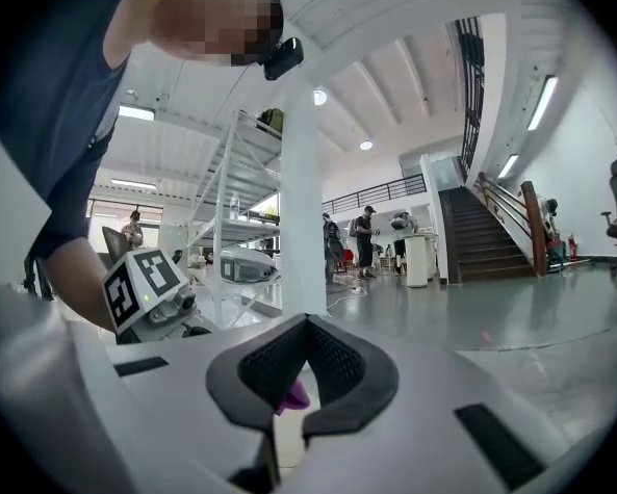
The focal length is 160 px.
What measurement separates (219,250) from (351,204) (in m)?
7.010

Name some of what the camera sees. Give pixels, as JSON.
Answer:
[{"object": "cloth", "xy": [293, 397]}]

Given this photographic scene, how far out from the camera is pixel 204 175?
170.4cm

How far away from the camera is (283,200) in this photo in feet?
3.703

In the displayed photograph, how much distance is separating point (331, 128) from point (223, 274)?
6553 millimetres

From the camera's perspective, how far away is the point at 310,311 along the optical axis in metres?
1.027

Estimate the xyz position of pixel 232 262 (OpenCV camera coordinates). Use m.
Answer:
(-0.502, 0.106, 0.984)

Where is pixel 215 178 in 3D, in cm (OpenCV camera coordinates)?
(-76.1, -55.6, 111.7)

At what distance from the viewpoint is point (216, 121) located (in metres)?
1.841

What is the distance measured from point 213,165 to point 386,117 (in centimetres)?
628.8

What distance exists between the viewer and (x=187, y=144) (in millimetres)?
2191

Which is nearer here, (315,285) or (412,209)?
(315,285)

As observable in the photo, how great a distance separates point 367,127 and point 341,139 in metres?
1.229

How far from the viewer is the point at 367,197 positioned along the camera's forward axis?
21.160 feet

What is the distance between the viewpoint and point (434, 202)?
73.35 inches

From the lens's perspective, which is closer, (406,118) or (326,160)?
(406,118)

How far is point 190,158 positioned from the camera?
2.616 metres

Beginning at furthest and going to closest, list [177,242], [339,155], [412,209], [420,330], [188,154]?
[339,155], [412,209], [177,242], [188,154], [420,330]
